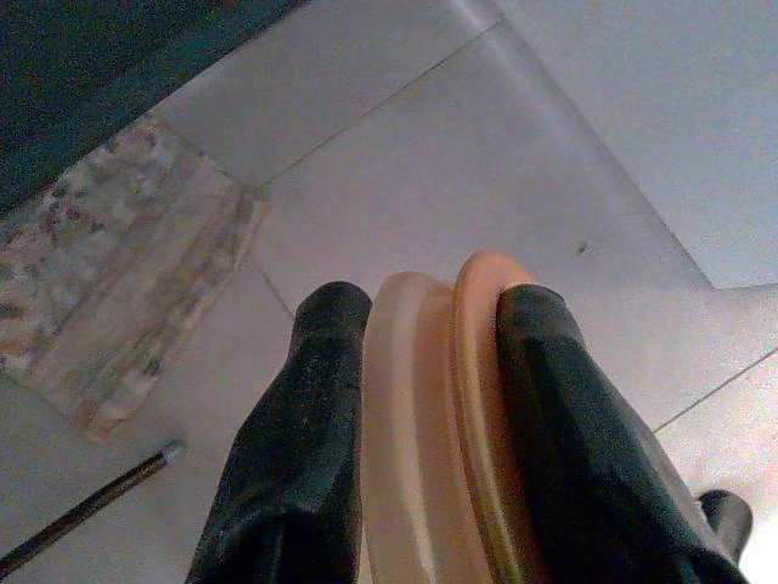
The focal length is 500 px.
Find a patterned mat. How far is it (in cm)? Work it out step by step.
Position in the image: (111, 292)
Endpoints: (22, 381), (189, 146)
Span in the image = sqrt((189 - 22)^2 + (381 - 146)^2) = 288 px
Physical span: about 41.6 cm
Distance from the camera = focal length * physical span / span in the image = 500 * 41.6 / 288 = 72.2 cm
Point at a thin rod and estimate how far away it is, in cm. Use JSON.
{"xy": [86, 511], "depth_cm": 61.1}
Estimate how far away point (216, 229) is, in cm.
70.7
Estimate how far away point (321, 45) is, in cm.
72.1
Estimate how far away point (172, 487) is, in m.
0.69
